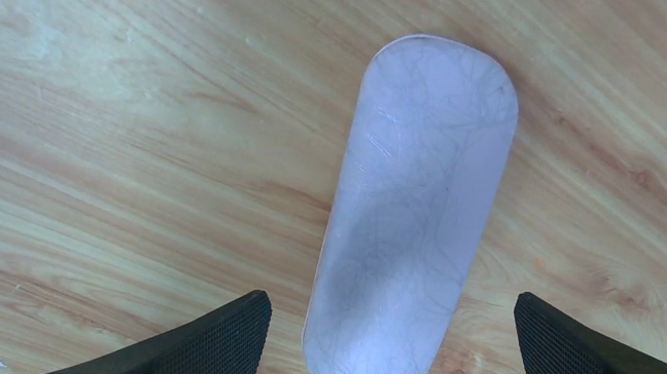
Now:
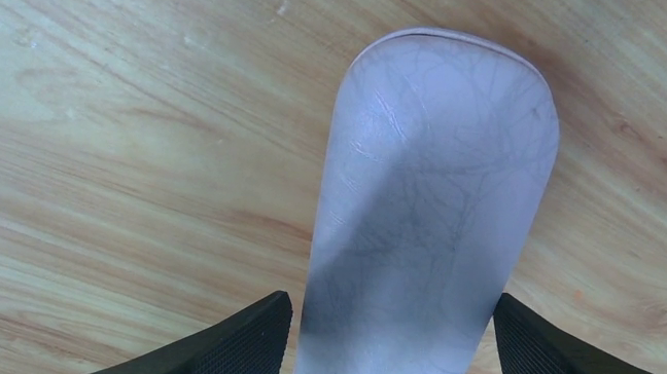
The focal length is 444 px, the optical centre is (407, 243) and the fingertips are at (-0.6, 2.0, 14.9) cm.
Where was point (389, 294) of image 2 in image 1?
[396, 229]
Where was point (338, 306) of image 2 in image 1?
[355, 242]
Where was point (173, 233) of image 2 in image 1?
[210, 201]
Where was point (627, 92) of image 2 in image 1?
[562, 94]
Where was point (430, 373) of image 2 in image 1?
[427, 306]
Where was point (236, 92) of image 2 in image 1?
[279, 83]
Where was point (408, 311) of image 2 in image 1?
[410, 245]
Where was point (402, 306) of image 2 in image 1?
[407, 241]
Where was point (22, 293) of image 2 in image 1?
[62, 258]
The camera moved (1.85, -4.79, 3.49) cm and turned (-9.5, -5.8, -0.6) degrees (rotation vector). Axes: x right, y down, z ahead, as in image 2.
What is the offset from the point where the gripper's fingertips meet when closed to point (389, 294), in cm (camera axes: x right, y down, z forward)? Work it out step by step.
Same point in image 1: (396, 229)
Lens distortion: small
Without the rotation = (396, 229) rotated by (9.5, 5.8, 0.6) degrees = (442, 154)
Shift in y = 154 - 294 = -140 px
Pixels from centre = 154 - 243 = -89 px
Depth = (focal length * move down - pixels from centre * move ahead) / shift = (444 * (-4.79) - (-89) * 3.49) / (-140) = (-2126.76 - (-310.61)) / (-140) = -1816.15 / (-140) = 13.0 cm
Right of the camera = (x - centre x) * depth / focal length = (389 - 407) * 13.0 / 444 = -0.5 cm
Down from the camera = (y - centre y) * depth / focal length = (294 - 243) * 13.0 / 444 = 1.5 cm
From the fingertips = (right, down, depth) - fingertips = (-0.5, 1.5, 13.0) - (-0.6, 2.0, 14.9) = (0.1, -0.5, -1.9) cm
Would the fingertips close on that exact spot? maybe
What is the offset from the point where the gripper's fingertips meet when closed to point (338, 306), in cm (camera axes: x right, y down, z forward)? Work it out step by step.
Same point in image 1: (355, 242)
Lens distortion: small
Without the rotation = (355, 242) rotated by (9.5, 5.8, 0.6) degrees = (400, 168)
Shift in y = 168 - 306 = -138 px
Pixels from centre = 168 - 243 = -75 px
Depth = (focal length * move down - pixels from centre * move ahead) / shift = (444 * (-4.79) - (-75) * 3.49) / (-138) = (-2126.76 - (-261.75)) / (-138) = -1865.01 / (-138) = 13.5 cm
Right of the camera = (x - centre x) * depth / focal length = (338 - 407) * 13.5 / 444 = -2.1 cm
Down from the camera = (y - centre y) * depth / focal length = (306 - 243) * 13.5 / 444 = 1.9 cm
From the fingertips = (right, down, depth) - fingertips = (-2.1, 1.9, 13.5) - (-0.6, 2.0, 14.9) = (-1.5, -0.1, -1.4) cm
Would the fingertips close on that exact spot? yes
